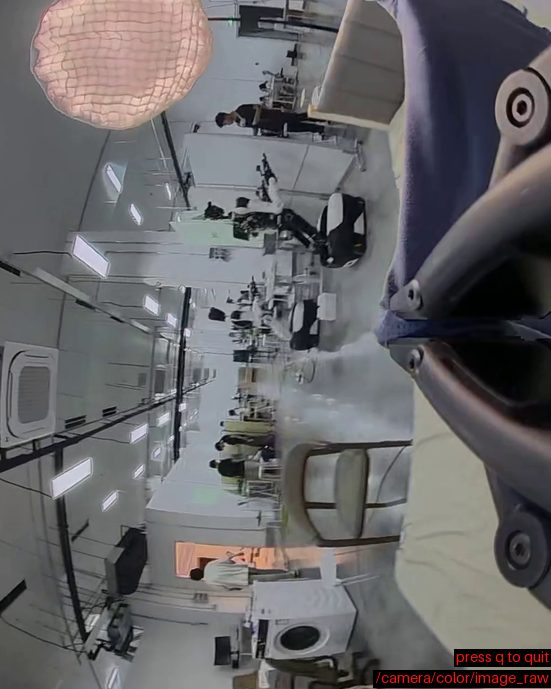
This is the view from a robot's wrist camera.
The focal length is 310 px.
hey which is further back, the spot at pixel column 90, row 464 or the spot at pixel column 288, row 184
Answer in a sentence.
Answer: Of the spot at pixel column 90, row 464 and the spot at pixel column 288, row 184, the camera is farther from the spot at pixel column 90, row 464.
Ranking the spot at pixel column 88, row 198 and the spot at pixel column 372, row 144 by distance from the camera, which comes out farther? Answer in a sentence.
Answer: Between the spot at pixel column 88, row 198 and the spot at pixel column 372, row 144, the more distant from the lens is the spot at pixel column 88, row 198.
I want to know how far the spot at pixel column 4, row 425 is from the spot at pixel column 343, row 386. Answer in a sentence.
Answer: The direct distance between the spot at pixel column 4, row 425 and the spot at pixel column 343, row 386 works out to 3.51 meters.
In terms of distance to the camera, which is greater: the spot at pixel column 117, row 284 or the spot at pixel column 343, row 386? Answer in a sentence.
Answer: Between the spot at pixel column 117, row 284 and the spot at pixel column 343, row 386, the greater distance from the camera belongs to the spot at pixel column 117, row 284.
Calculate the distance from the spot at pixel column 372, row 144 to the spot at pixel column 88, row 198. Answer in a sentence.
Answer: The spot at pixel column 88, row 198 lies at a distance from the spot at pixel column 372, row 144 of about 6.73 meters.
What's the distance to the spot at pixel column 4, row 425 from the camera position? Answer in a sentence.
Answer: In camera coordinates, the spot at pixel column 4, row 425 has a depth of 2.13 meters.
